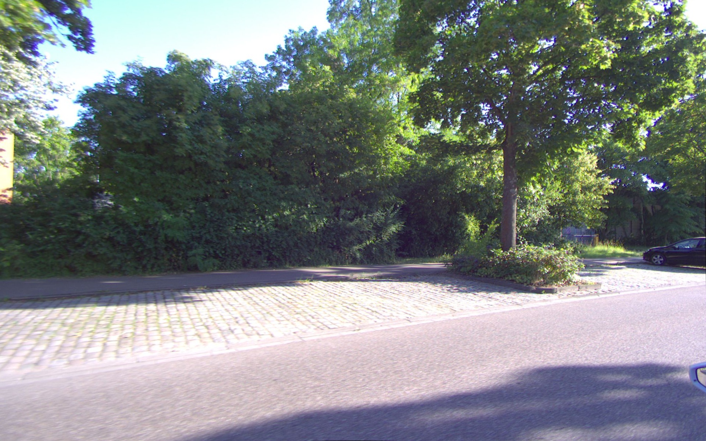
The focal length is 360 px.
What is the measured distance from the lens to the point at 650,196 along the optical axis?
32.1m

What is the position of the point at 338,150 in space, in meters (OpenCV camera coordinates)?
(-0.61, -2.53, 13.07)

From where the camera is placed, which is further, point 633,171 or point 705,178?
point 633,171

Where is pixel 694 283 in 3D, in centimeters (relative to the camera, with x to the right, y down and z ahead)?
(1096, 188, 1172)

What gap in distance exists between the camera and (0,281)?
27.7ft

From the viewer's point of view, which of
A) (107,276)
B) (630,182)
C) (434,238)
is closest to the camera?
(107,276)

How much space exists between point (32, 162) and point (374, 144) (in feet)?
131

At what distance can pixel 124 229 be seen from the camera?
10.3 m

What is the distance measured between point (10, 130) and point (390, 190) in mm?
15810

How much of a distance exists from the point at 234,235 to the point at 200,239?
1.01 meters

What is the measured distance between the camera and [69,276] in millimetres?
9340

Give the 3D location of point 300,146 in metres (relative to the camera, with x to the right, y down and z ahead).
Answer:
(-2.25, -2.98, 14.65)

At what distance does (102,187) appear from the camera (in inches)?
400

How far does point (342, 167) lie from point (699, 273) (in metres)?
14.6

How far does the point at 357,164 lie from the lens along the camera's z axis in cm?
1376

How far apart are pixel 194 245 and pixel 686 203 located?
41.8m

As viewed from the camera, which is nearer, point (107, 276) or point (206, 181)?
point (107, 276)

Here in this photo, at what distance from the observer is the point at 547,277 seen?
973cm

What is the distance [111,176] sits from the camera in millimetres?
9882

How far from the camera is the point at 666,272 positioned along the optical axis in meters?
14.5

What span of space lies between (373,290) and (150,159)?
23.6ft

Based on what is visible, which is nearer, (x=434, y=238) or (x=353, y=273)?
(x=353, y=273)

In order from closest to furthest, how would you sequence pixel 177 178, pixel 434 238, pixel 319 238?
pixel 177 178 → pixel 319 238 → pixel 434 238
